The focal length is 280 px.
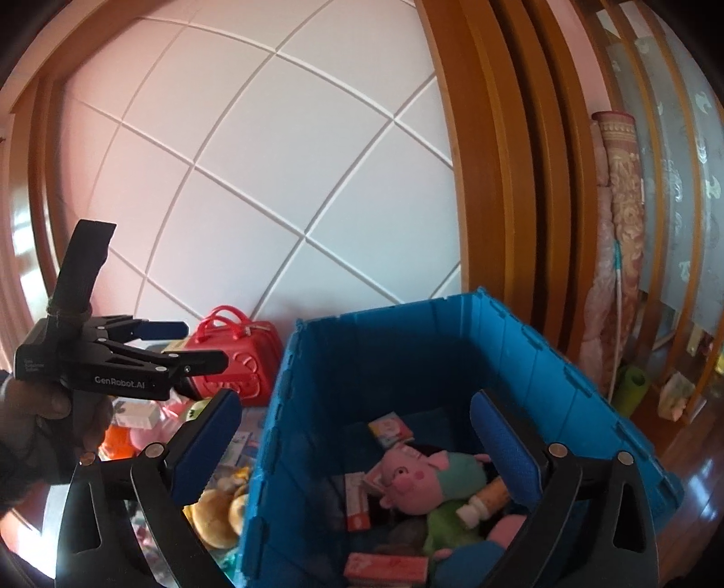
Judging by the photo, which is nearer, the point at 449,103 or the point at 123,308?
the point at 449,103

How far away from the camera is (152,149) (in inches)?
23.88

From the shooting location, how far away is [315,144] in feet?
2.166

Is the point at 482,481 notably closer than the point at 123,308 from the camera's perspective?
Yes

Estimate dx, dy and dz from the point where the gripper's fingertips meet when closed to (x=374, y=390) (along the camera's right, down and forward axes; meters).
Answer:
(0.041, 0.154, 0.503)

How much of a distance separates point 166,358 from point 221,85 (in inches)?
33.59

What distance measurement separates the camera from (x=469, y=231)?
0.659 metres

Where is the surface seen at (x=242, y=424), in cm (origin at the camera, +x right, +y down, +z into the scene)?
(-32.7, 33.1, 70.4)

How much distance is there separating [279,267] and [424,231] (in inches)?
17.16

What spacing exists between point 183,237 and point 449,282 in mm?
848

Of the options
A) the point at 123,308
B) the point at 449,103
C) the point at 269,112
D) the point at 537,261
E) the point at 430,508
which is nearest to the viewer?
the point at 430,508

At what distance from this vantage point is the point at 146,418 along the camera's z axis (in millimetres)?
487

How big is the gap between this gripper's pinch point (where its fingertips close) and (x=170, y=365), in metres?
0.123

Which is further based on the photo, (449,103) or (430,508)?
(449,103)

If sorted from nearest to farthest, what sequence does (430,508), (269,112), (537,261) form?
1. (430,508)
2. (269,112)
3. (537,261)

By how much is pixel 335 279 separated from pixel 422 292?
0.271m

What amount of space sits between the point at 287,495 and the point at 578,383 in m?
0.372

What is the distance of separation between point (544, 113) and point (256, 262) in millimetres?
940

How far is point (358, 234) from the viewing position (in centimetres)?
76.7

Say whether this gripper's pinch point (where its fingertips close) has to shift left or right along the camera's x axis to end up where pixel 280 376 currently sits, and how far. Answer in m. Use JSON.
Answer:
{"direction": "left", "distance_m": 0.112}

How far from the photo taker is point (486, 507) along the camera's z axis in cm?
31.9

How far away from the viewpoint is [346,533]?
37.8 cm

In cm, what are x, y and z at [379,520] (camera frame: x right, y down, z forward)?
(4.2, 38.5, 39.8)

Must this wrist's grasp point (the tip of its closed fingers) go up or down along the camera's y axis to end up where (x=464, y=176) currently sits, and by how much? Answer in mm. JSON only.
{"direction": "up", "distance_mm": 366}

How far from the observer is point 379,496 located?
42.6cm

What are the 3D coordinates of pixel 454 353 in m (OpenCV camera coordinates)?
(0.225, 0.104, 0.613)

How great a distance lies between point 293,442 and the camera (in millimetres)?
318
